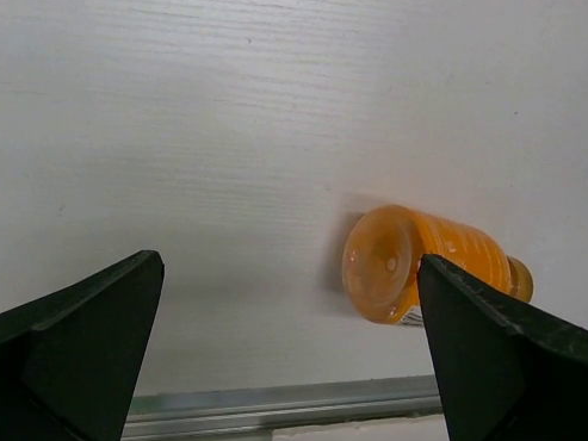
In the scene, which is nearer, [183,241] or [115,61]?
[115,61]

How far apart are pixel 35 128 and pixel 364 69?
0.579 feet

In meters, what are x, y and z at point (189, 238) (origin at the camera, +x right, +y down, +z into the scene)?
(-0.059, 0.010, 0.267)

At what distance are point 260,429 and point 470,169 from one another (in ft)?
0.719

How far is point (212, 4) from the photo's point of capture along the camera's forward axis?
237mm

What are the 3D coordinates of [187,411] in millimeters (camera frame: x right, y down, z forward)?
(-67, 121, 298)

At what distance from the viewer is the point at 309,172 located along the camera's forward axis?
27.2 centimetres

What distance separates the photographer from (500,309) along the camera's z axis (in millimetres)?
95

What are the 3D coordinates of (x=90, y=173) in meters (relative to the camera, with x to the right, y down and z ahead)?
(-0.107, -0.025, 0.246)

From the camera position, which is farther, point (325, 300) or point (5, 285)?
point (325, 300)

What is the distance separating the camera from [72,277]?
258 mm

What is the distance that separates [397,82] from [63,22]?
0.585 feet

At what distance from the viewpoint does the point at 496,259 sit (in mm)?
249

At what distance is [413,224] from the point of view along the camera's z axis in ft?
0.767

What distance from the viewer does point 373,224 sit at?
25.5cm

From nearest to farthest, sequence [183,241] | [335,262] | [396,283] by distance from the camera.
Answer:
1. [396,283]
2. [183,241]
3. [335,262]

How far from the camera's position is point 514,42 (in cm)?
27.9

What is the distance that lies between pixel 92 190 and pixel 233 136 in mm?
79

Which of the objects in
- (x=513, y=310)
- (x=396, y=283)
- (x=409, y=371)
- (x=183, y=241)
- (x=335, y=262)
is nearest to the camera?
(x=513, y=310)

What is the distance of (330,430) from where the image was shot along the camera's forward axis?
0.316 meters

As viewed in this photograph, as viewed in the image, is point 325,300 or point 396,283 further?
point 325,300

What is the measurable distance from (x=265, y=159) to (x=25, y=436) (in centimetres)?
19.9

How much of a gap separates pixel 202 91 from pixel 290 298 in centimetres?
13.3
